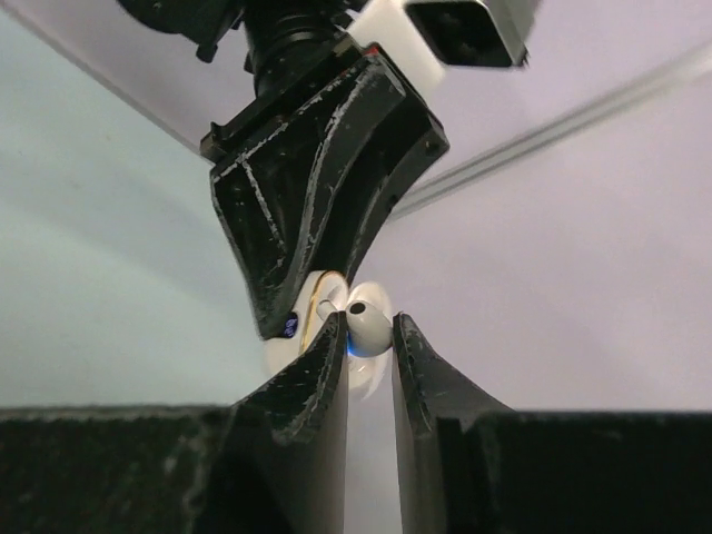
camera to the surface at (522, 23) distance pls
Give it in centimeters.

19.6 cm

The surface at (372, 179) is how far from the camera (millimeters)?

233 mm

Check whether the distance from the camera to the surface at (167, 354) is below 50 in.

yes

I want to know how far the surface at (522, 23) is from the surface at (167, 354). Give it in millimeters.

530 mm

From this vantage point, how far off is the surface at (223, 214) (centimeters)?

22.4 cm

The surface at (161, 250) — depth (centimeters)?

63.3 cm

